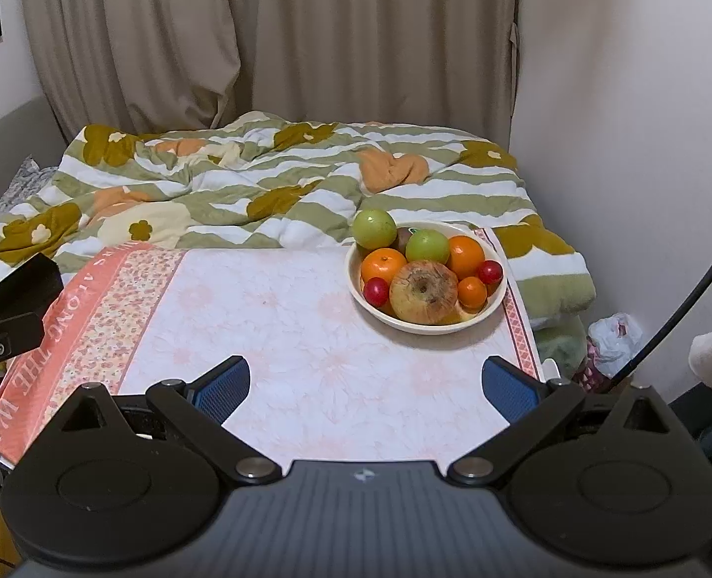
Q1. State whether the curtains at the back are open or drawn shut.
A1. Drawn shut

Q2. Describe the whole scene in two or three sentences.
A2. A table covered with a pale floral cloth holds a cream bowl of round fruit-like items in green, orange, red and brown. Behind it is a bed with a green and white striped, flowered duvet, in front of brownish curtains. Black gripper parts fill the bottom of the view.

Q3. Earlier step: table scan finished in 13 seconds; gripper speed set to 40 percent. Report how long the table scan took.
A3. 13 seconds

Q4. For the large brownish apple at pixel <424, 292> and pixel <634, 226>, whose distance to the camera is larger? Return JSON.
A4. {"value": "pixel <634, 226>"}

